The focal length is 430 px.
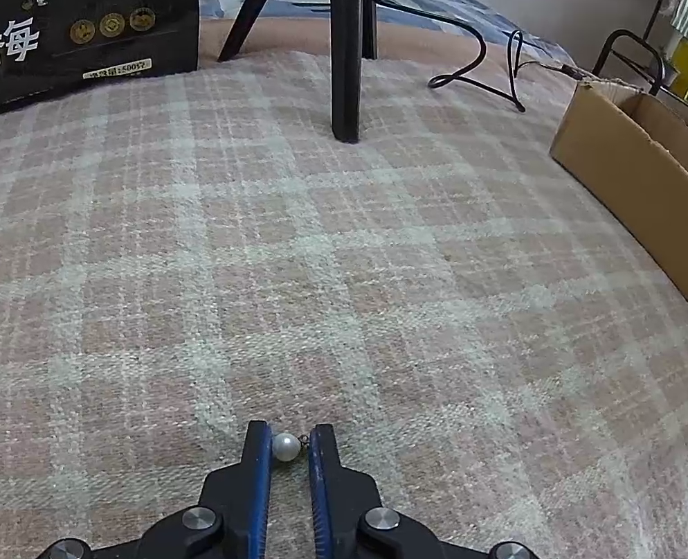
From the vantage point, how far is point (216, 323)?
13.7cm

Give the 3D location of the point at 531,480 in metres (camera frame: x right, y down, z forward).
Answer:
(0.066, 0.065, 0.123)

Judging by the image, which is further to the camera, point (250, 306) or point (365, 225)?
point (365, 225)

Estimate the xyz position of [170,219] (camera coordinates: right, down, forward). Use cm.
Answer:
(-7.0, -2.6, 16.3)

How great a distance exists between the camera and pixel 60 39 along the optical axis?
193 millimetres

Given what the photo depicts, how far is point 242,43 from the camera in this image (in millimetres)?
296

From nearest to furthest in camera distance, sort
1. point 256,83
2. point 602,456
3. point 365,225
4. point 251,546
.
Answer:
point 251,546
point 602,456
point 365,225
point 256,83

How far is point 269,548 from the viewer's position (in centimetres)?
9.7

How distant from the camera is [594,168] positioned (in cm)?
24.5

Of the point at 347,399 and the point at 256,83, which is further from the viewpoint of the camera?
the point at 256,83

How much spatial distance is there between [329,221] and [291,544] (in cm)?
12.5

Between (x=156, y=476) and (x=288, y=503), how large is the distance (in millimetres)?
38

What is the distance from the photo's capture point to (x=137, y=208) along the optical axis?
16.3 centimetres

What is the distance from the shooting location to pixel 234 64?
0.269m

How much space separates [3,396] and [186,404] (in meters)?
0.064

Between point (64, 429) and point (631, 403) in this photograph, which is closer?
point (64, 429)

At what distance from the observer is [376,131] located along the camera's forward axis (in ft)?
0.771

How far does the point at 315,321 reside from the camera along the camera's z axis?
0.145 m

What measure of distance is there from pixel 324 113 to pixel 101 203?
0.137 m

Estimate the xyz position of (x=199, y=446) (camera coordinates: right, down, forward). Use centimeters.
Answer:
(-4.1, 4.8, 11.0)

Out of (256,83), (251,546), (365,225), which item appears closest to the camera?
(251,546)

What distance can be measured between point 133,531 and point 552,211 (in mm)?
246

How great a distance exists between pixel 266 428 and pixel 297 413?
0.016 meters
